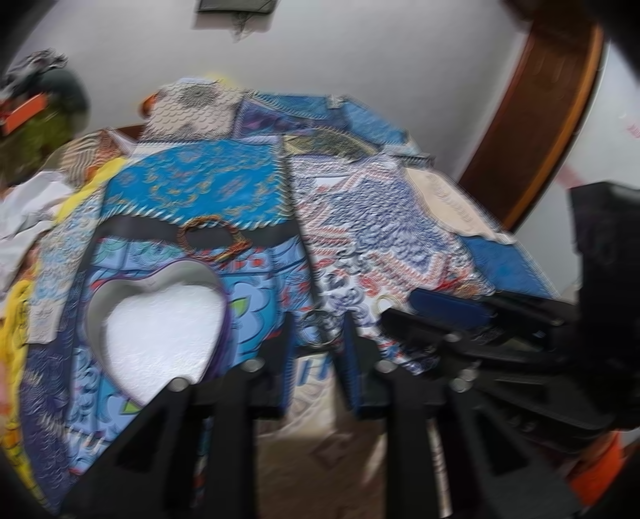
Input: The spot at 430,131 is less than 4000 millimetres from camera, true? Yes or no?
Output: Yes.
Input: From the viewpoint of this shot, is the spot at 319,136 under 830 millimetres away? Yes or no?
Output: Yes.
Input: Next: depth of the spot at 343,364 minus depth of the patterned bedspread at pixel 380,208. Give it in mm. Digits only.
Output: -103
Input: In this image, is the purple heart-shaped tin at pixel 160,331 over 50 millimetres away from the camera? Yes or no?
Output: Yes.
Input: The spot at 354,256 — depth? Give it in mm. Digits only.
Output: 172
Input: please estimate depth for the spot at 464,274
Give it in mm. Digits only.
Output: 201
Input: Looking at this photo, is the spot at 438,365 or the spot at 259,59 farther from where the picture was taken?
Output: spot at 259,59
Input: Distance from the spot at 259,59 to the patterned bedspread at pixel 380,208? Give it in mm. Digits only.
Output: 1370
